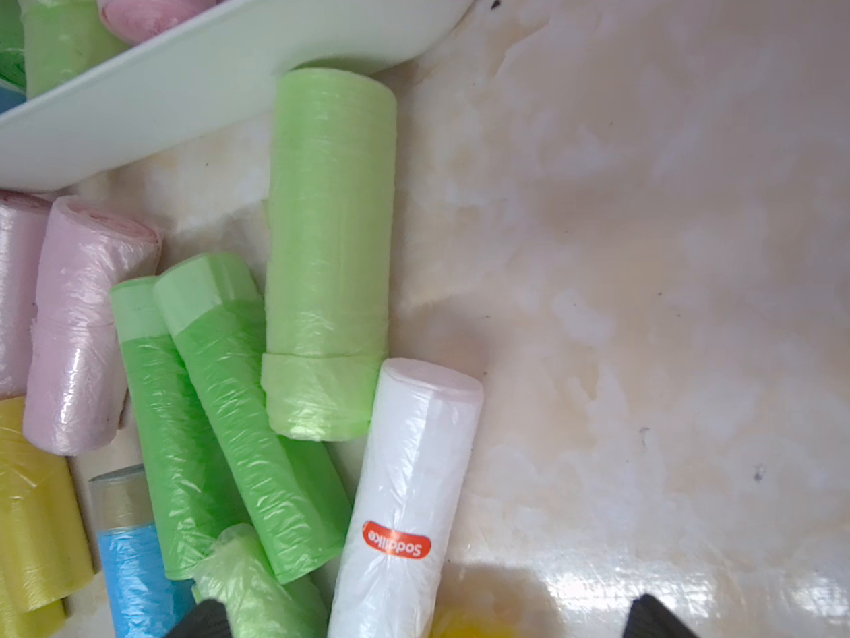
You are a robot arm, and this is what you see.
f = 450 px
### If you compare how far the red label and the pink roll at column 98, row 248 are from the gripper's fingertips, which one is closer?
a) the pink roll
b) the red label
b)

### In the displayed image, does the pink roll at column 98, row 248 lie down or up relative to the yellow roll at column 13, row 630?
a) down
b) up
b)

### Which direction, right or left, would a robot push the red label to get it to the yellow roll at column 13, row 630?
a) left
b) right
a)

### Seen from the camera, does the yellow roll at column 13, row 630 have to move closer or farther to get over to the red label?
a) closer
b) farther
a)

